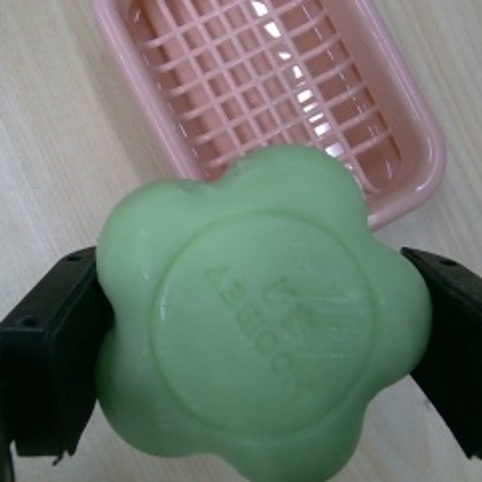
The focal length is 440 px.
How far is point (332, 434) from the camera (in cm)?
7.0
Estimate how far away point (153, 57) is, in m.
0.161
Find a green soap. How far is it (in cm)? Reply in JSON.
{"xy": [272, 306], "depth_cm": 6.8}
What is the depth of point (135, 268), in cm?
7.0
